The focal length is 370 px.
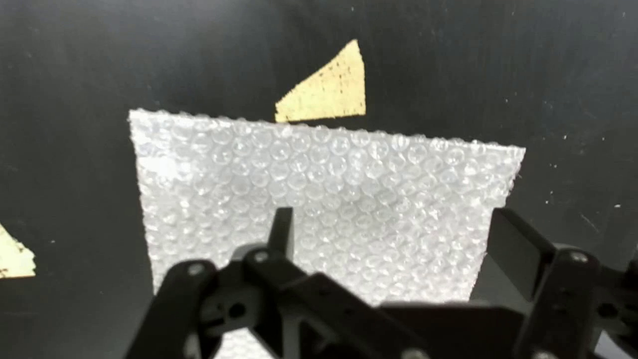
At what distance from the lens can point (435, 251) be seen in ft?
0.750

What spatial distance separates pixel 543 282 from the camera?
0.096 m

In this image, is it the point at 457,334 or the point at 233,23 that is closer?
the point at 457,334

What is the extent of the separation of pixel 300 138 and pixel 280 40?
0.165 ft

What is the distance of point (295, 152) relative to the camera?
0.200 meters

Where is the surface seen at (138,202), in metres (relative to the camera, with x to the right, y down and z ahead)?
(-0.114, 0.014, 0.228)

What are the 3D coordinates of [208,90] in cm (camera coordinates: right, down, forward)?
(-6.0, -4.8, 19.5)

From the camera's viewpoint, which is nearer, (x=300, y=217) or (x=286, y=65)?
(x=286, y=65)

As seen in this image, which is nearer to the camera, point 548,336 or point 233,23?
point 548,336

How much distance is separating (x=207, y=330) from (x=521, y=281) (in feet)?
0.364

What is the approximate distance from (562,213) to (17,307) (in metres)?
0.388

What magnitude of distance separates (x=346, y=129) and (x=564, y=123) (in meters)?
0.124

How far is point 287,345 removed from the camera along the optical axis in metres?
0.099

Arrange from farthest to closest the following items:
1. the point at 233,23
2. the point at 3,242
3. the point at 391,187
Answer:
the point at 3,242
the point at 391,187
the point at 233,23

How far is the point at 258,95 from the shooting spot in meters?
0.196

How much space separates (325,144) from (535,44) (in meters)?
0.119

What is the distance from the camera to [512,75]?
19.4 centimetres

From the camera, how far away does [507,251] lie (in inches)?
5.67

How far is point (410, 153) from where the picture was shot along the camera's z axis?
204mm

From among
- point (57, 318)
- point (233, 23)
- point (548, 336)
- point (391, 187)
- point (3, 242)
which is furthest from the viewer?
point (57, 318)

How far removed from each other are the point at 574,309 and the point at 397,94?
0.450 feet

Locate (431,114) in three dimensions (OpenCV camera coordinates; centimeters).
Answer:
(6.1, -3.7, 20.4)

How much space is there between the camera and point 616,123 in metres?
0.209
